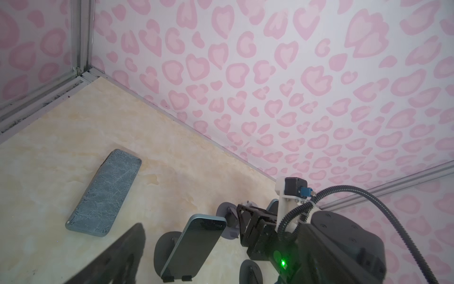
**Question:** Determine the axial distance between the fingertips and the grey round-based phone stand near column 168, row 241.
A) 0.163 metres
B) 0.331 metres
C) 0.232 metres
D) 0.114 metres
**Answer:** A

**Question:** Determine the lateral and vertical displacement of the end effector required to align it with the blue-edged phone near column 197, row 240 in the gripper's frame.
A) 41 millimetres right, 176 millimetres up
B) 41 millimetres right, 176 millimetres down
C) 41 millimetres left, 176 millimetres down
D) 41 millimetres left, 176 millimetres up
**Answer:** C

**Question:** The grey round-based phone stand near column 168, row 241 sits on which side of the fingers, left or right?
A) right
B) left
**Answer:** B

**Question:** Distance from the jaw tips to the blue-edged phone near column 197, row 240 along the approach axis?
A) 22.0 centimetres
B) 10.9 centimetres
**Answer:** B

